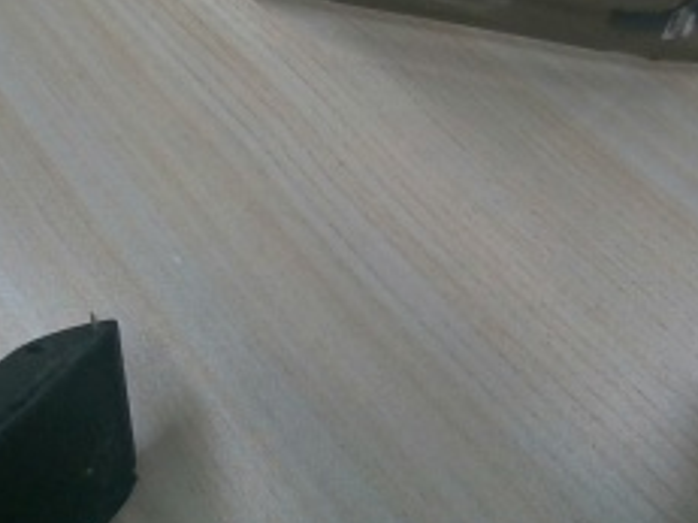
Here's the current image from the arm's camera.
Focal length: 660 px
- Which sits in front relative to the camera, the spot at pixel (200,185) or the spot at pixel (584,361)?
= spot at pixel (584,361)
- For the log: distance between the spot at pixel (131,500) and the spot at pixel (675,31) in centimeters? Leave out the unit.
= 12.4
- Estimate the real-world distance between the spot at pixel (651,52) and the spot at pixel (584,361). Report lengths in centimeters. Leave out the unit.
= 6.7
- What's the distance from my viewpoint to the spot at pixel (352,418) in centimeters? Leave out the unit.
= 9.9
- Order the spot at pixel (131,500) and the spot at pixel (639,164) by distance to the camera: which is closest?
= spot at pixel (131,500)
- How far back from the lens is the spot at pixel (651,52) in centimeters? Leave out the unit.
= 12.8
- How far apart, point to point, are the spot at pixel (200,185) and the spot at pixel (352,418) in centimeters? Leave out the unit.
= 5.2
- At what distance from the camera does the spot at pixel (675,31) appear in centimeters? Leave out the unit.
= 12.2
